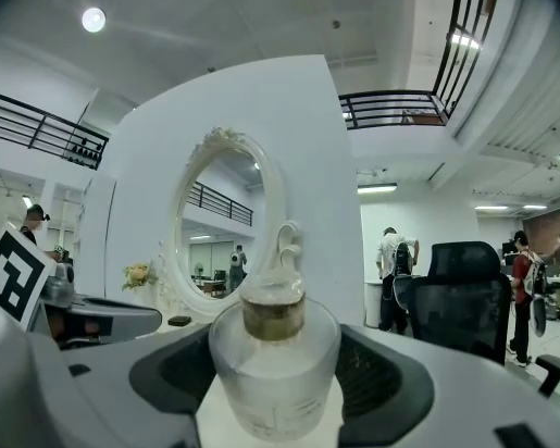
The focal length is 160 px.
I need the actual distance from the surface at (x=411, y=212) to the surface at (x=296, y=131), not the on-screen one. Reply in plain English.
The direct distance between the surface at (x=411, y=212) and the surface at (x=296, y=131) works out to 3008 mm.
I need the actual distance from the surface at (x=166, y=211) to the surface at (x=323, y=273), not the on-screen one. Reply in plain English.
The direct distance between the surface at (x=166, y=211) and the surface at (x=323, y=273) works out to 686 mm.
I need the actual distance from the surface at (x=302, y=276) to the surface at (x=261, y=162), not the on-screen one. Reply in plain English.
The direct distance between the surface at (x=302, y=276) and the surface at (x=261, y=162) works out to 358 mm.
